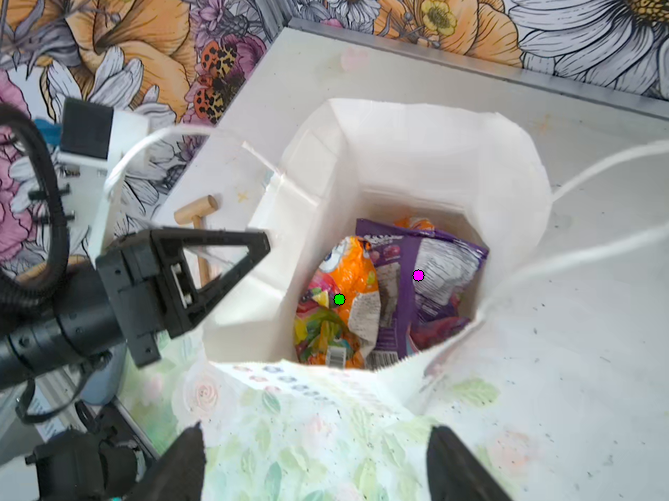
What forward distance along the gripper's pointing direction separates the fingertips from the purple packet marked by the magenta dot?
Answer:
about 0.211 m
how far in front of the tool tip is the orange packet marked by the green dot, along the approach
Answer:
about 0.191 m
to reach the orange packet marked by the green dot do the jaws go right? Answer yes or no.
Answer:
yes
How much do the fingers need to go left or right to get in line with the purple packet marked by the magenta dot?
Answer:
0.097 m to the right
